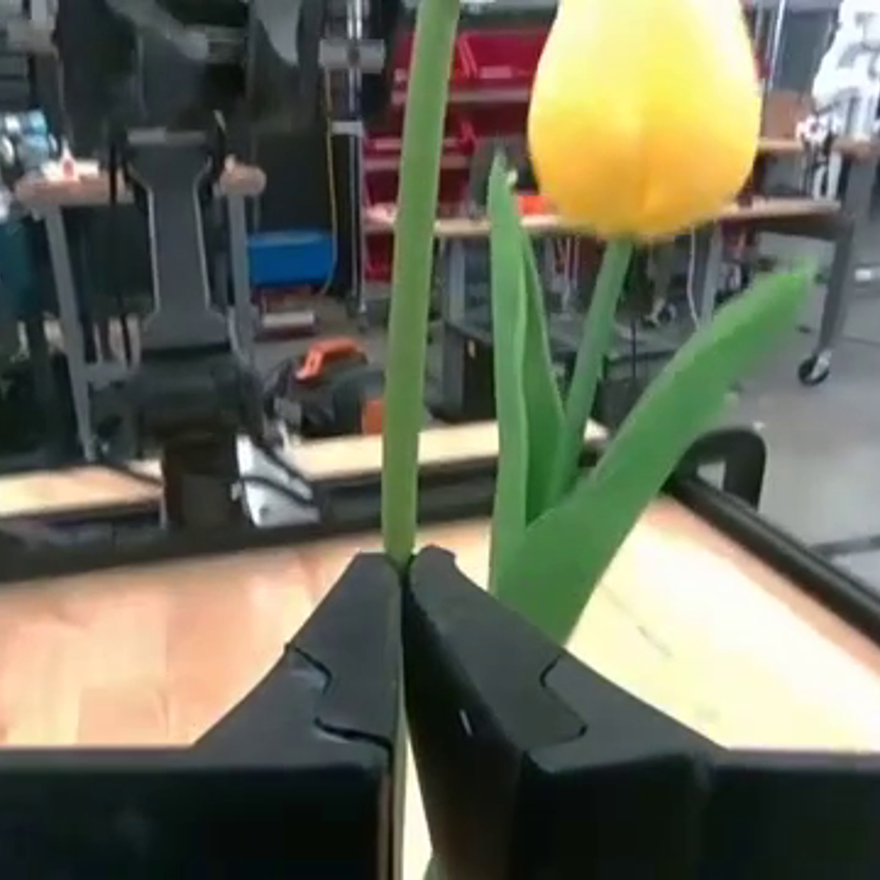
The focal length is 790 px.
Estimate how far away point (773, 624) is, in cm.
46.3
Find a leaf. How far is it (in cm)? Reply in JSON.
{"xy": [548, 578], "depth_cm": 12.7}
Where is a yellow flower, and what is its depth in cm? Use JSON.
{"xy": [646, 101], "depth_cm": 10.9}
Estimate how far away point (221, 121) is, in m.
0.35
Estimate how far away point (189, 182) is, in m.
0.44
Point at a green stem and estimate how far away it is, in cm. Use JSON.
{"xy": [433, 72], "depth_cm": 9.3}
